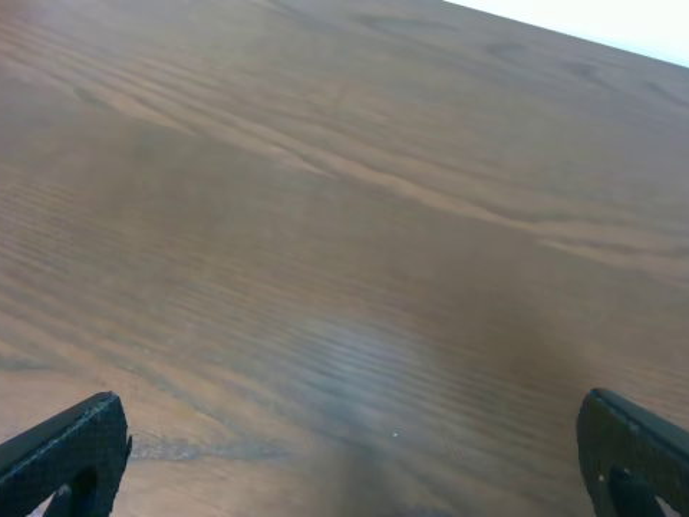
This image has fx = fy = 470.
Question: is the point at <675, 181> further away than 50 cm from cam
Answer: no

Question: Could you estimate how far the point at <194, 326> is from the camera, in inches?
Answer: 9.4

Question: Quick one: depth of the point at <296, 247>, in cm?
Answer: 27.9

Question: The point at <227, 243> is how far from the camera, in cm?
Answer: 27.4

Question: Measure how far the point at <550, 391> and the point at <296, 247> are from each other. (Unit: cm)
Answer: 16.0

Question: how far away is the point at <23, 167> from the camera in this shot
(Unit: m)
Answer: 0.289

